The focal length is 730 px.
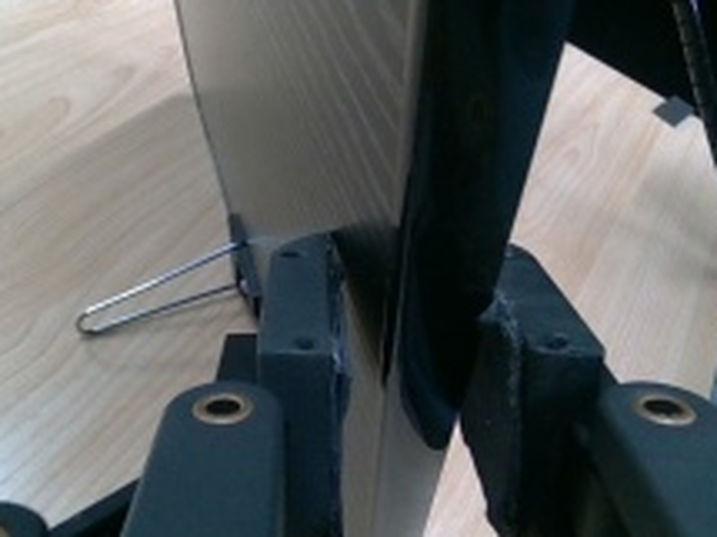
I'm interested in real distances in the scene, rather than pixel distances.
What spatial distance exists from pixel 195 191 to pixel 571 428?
29.2 cm

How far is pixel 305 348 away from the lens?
0.277ft

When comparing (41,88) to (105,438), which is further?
(41,88)

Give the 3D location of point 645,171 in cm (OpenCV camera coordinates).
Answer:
(19.5, -6.6, 50.4)

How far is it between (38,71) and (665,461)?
1.251 feet

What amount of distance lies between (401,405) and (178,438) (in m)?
0.04

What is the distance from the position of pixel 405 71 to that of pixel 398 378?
0.04m

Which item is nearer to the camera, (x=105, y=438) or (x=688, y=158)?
(x=105, y=438)

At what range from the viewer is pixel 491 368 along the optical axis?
0.293ft

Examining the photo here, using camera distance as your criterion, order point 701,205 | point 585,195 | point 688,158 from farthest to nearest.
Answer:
1. point 688,158
2. point 701,205
3. point 585,195

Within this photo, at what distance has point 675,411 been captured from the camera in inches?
2.98

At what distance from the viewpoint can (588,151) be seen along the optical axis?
497 mm

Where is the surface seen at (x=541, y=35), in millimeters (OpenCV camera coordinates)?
(17, -22, 69)

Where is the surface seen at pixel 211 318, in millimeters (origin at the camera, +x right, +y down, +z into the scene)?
(-62, 21, 301)

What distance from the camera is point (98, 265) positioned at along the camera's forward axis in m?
0.30

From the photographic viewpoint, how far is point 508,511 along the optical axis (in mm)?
85

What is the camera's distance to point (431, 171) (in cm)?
7.7

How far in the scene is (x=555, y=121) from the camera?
1.676ft

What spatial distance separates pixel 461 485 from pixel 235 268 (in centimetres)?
13.2

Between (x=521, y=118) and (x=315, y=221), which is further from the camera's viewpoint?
(x=315, y=221)

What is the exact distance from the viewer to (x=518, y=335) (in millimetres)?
84

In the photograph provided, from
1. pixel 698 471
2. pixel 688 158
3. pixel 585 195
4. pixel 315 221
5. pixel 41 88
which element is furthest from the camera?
pixel 688 158
